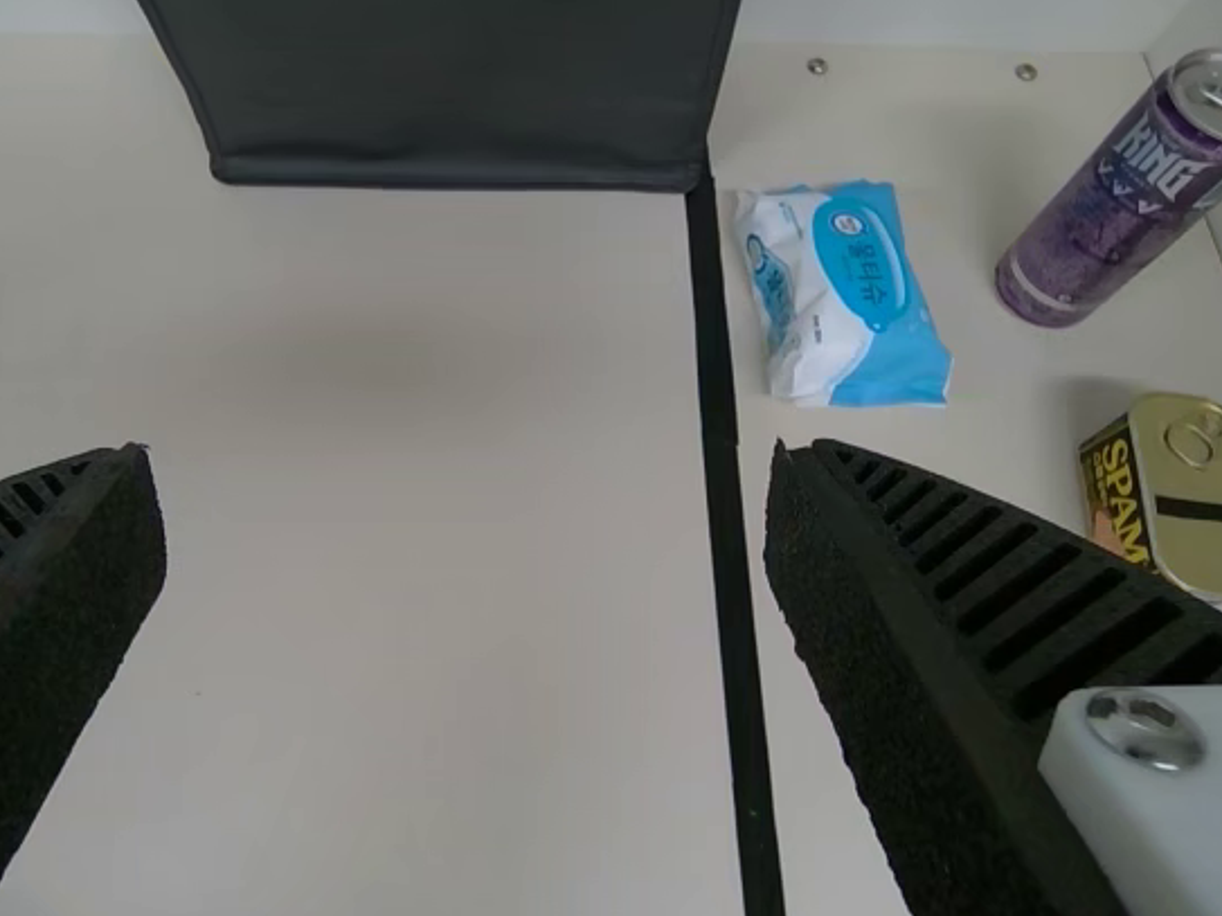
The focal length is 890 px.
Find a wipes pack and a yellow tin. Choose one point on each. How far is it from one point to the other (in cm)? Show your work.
Wipes pack: pixel (847, 295), depth ≈ 44.3 cm
Yellow tin: pixel (1169, 485), depth ≈ 41.6 cm
Offset in the image plane ≈ 17.2 cm
Depth offset = 44.3 − 41.6 = 2.7 cm
Distance = √(offset in the image plane² + depth offset²) = √(17.2² + 2.7²) = 17.4 cm
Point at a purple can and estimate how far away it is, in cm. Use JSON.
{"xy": [1124, 199], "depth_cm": 41.2}
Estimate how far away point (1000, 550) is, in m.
0.087
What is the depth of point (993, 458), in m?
0.469
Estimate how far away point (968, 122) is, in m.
0.568
